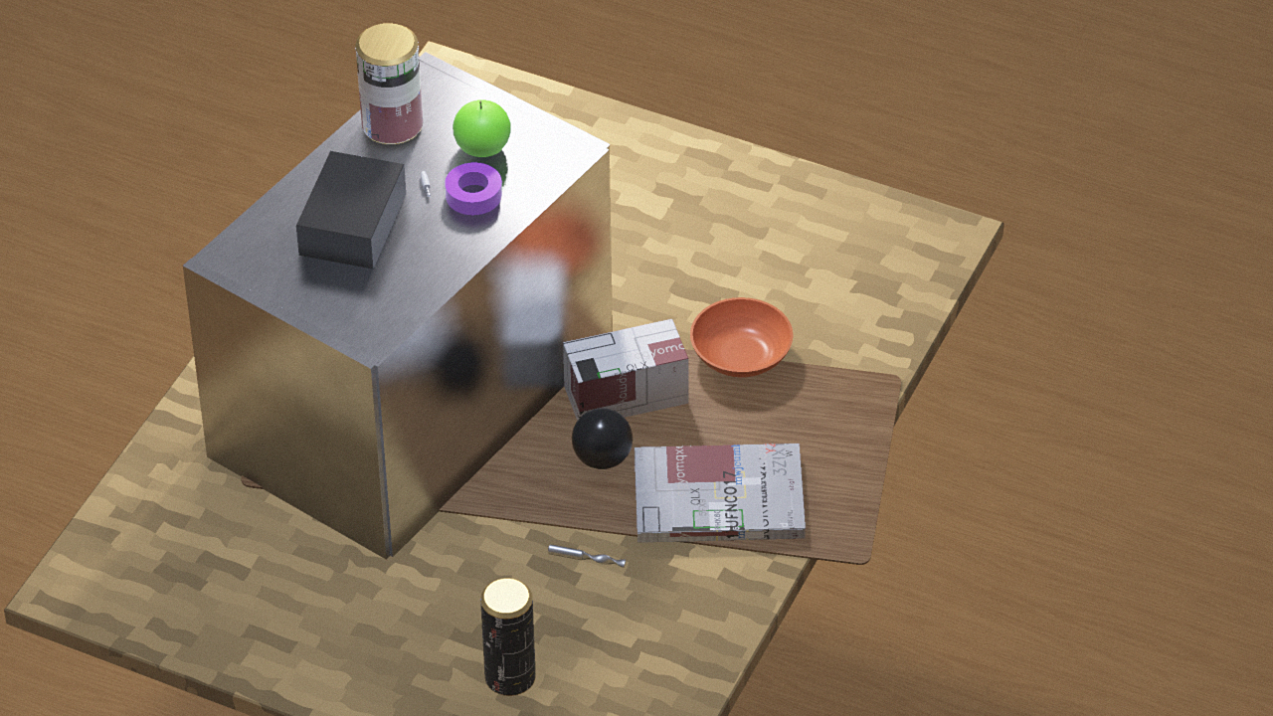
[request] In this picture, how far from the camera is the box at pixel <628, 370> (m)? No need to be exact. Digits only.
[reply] 4.4
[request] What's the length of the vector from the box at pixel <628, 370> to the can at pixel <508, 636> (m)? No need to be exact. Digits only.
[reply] 0.4
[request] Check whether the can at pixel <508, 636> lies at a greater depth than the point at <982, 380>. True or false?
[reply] False
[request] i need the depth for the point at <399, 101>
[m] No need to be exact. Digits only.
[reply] 4.3
